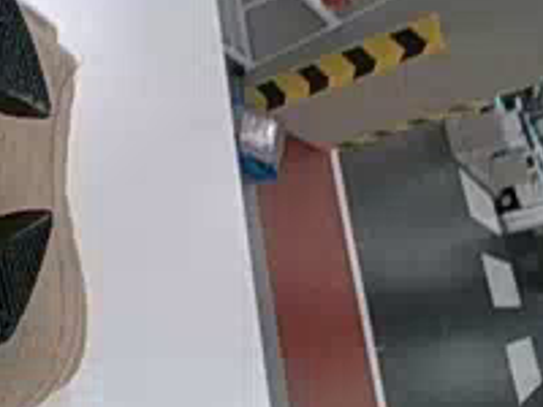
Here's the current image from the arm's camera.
Q1. So how much further back is the spot at pixel (395, 169) than the spot at pixel (88, 245), then? Round it. Use a full sentence.
A1. The spot at pixel (395, 169) is farther from the camera than the spot at pixel (88, 245) by 3.9 m.

Q2. how far away is the spot at pixel (392, 39) from the camera in this shot
Round it. Use a full sentence.
A2. Measured from the camera, the spot at pixel (392, 39) is 2.1 m away.

Q3. Depth of the spot at pixel (338, 340) from the viewer? Round it. Use a full sentence.
A3. The camera sees the spot at pixel (338, 340) at a depth of 2.7 m.

Q4. the depth at the spot at pixel (99, 71)? Round it. Use a full sentence.
A4. The spot at pixel (99, 71) has a depth from the camera of 0.4 m.

Q5. What's the camera depth reading for the spot at pixel (359, 14)? Round it. Use a full sentence.
A5. As far as I can tell, the spot at pixel (359, 14) is 2.0 m from the camera.

Q6. How far off is the spot at pixel (338, 340) from the spot at pixel (88, 245)? Round it. Use a full sentence.
A6. As the crow flies, the spot at pixel (88, 245) to the spot at pixel (338, 340) is 2.5 m.

Q7. Camera distance of the spot at pixel (308, 128)? Round it. Use a full sentence.
A7. In camera coordinates, the spot at pixel (308, 128) has a depth of 2.6 m.

